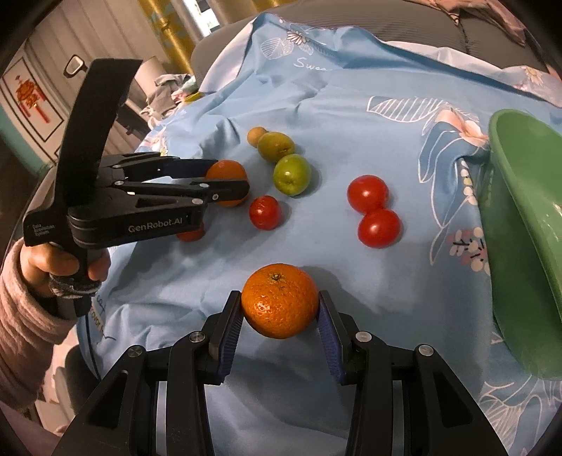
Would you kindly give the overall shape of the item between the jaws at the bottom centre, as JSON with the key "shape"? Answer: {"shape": "round"}
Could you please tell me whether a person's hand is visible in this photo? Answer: Yes, on the left.
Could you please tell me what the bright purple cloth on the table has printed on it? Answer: The cloth is actually light blue rather than purple, and it has flowers and leafy shapes printed on it.
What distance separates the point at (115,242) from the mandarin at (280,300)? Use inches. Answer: Roughly 3.5 inches in a straight line.
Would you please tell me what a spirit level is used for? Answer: A spirit level is used to check whether a surface is perfectly horizontal or vertical.
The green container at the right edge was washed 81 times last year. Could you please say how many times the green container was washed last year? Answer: The green container was washed 81 times last year.
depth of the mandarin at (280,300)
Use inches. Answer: 3.8 inches, roughly.
